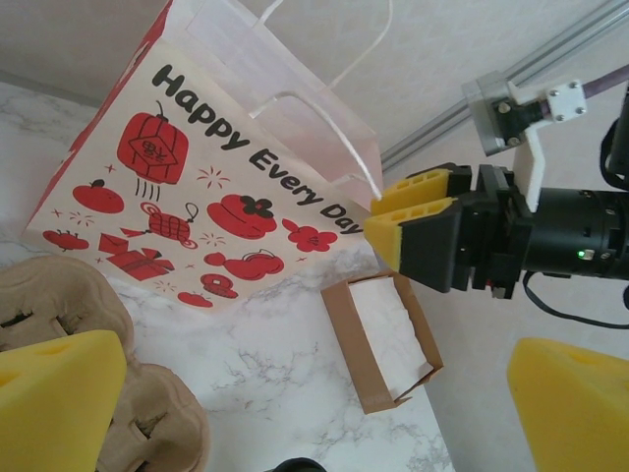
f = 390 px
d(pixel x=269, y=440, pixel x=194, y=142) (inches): 14.4
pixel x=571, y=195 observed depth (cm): 23.9
